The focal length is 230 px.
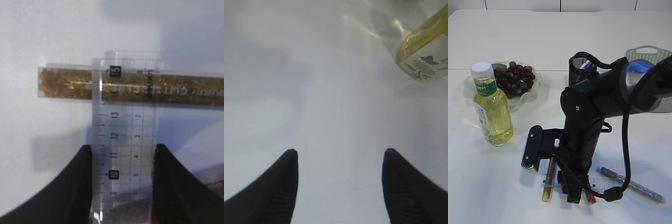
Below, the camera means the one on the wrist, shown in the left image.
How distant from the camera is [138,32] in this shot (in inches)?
4.32

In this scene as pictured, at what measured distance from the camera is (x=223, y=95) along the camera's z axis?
103 millimetres

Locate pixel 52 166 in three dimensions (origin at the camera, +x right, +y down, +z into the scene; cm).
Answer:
(-3.2, 3.0, 12.9)

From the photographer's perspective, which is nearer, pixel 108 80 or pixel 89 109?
pixel 108 80

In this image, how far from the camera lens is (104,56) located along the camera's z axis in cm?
11.3

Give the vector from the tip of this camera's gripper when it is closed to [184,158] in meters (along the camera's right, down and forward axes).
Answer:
(0.035, 0.005, 0.003)

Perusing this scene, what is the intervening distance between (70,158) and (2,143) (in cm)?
3.7

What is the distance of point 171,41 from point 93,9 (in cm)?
4.1

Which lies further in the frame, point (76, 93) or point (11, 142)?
point (11, 142)

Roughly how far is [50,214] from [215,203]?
48mm

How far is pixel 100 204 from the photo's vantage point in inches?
4.53

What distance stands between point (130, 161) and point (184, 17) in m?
0.073

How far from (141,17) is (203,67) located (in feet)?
0.131

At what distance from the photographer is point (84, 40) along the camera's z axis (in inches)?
4.40

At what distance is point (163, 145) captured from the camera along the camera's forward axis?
11.6 centimetres

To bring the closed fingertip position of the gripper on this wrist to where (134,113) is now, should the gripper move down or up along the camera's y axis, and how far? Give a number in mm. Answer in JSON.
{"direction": "up", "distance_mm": 20}

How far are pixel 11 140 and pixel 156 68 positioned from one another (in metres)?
0.085

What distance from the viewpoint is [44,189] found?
0.081m

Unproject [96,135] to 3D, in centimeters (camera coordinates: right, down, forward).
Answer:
(-0.7, 1.1, 10.6)

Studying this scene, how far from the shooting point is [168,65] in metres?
0.113

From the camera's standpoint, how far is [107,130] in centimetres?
10.4

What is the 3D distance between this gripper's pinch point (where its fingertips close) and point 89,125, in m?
0.022

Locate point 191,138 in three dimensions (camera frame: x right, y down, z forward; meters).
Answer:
(0.043, 0.014, 0.122)

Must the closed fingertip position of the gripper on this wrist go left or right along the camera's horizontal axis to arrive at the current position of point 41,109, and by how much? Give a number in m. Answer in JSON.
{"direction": "left", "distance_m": 0.042}
